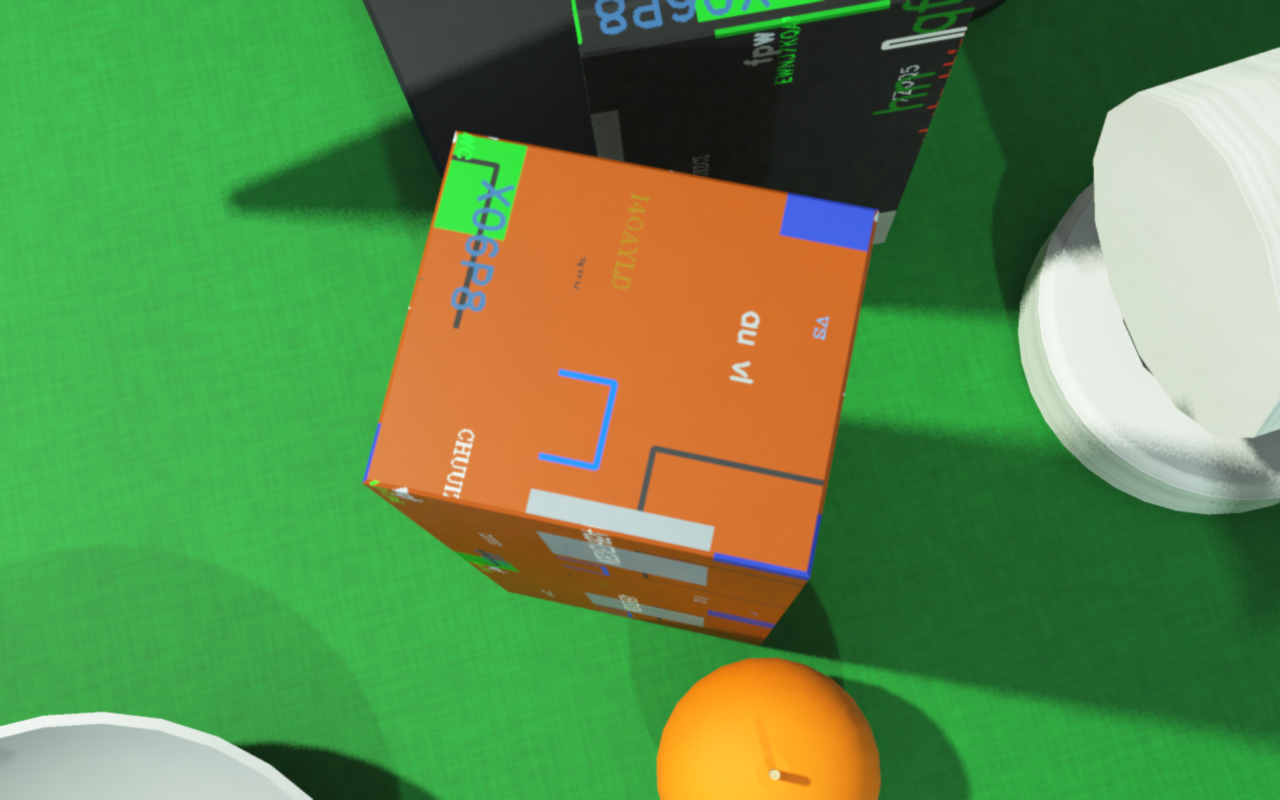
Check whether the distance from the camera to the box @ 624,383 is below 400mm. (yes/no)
Yes
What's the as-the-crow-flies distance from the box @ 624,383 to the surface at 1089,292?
221mm or so.
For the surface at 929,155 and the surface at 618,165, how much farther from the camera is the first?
It's 209mm farther away.
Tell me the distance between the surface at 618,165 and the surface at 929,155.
The distance is about 236mm.
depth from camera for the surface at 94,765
About 402mm.
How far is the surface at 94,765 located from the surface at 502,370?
Roughly 232mm.
